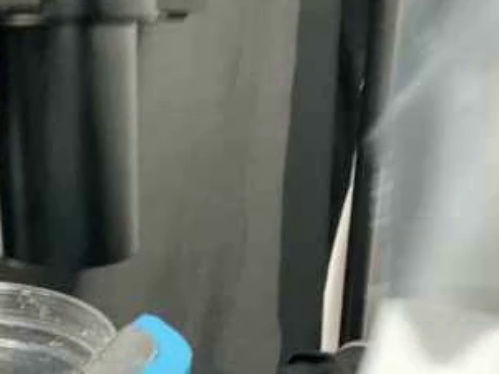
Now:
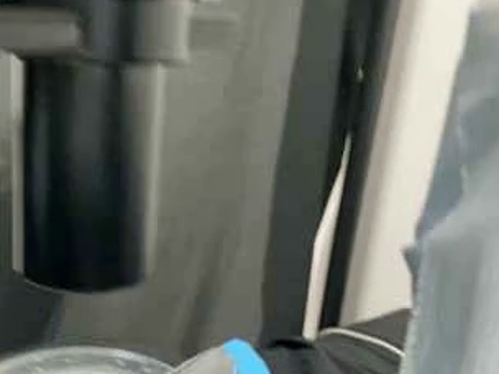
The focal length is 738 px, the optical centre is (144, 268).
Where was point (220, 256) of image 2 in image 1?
[233, 274]
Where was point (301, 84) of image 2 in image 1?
[302, 97]
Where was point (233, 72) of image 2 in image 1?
[233, 89]
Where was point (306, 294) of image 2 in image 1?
[323, 309]
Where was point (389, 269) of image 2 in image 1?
hidden
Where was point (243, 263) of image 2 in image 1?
[257, 280]
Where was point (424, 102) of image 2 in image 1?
hidden
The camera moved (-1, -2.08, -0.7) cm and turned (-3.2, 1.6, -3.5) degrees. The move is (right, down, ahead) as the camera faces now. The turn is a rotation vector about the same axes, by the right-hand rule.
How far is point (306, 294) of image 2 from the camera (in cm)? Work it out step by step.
Match in image 1: (323, 309)
Lens distortion: small
Corrected for the turn = (323, 309) rotated by (3.2, -1.6, 3.5) degrees = (299, 278)
Shift in y = 278 - 294 = -16 px
Pixels from centre = 278 - 268 = 10 px
Depth = (focal length * move down - pixels from centre * move ahead) / shift = (738 * (-2.08) - 10 * (-0.7)) / (-16) = (-1535.04 - (-7)) / (-16) = -1528.04 / (-16) = 95.5 cm
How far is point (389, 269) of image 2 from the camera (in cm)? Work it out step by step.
Match in image 1: hidden, so can't triangulate
Depth ~ 95.1 cm
